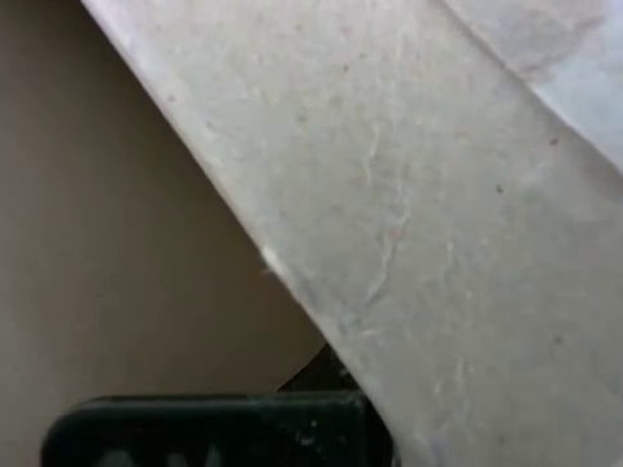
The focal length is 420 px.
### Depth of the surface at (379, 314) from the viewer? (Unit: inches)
I'd estimate 2.4in.

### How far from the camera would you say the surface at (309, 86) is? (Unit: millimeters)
The depth is 69mm.

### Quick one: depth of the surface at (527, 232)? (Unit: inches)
Looks like 2.2in.

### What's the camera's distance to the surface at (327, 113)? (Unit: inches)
The camera is 2.6in from the surface at (327, 113).

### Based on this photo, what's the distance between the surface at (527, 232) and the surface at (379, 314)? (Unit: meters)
Straight line: 0.024m.

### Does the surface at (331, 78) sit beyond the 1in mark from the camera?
yes

